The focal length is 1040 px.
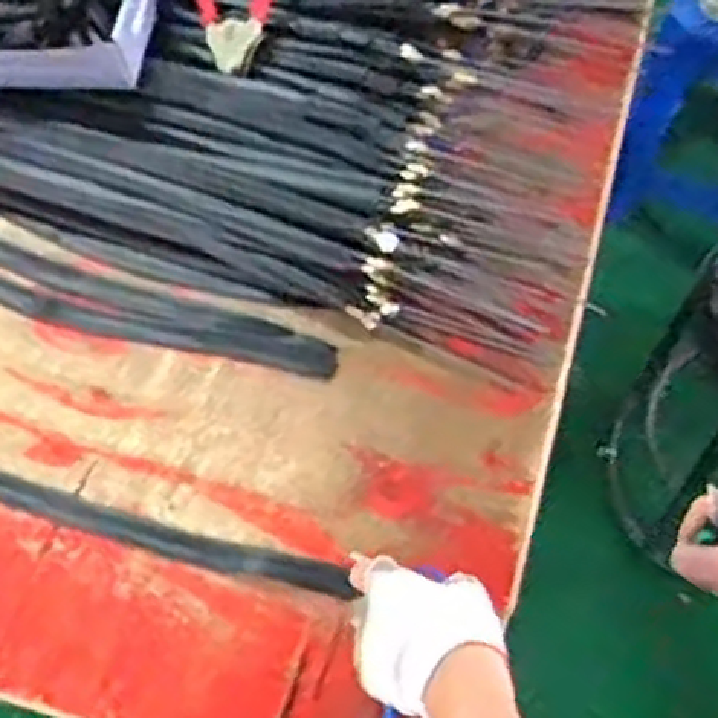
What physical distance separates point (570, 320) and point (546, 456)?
125 mm

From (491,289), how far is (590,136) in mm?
206

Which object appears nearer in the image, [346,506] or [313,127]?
[346,506]

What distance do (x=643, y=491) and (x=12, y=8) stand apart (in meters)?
1.135

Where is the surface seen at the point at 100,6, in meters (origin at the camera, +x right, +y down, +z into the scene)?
(-0.266, -0.361, 1.055)

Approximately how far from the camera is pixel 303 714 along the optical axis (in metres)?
0.818

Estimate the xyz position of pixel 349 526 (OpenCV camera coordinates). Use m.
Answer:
(-0.008, 0.139, 0.879)

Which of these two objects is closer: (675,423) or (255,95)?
(255,95)

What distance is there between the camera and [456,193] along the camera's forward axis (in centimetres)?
97.0

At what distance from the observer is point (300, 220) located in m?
0.964

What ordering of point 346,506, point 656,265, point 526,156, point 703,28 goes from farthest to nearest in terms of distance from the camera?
point 656,265 → point 703,28 → point 526,156 → point 346,506

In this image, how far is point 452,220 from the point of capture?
3.168 feet

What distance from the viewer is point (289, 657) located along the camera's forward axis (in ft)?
2.739

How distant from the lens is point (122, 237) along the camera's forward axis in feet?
3.303

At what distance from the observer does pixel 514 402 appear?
0.924 meters

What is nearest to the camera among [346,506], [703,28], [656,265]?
[346,506]

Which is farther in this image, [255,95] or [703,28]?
[703,28]

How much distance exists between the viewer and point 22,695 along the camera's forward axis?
834mm

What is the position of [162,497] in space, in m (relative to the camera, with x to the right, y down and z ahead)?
(-0.168, 0.118, 0.902)

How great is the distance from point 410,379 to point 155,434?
23.1 centimetres

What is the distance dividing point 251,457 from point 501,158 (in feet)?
1.210

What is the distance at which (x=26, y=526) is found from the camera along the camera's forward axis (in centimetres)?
89.7

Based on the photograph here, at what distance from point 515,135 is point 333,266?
22.8 cm
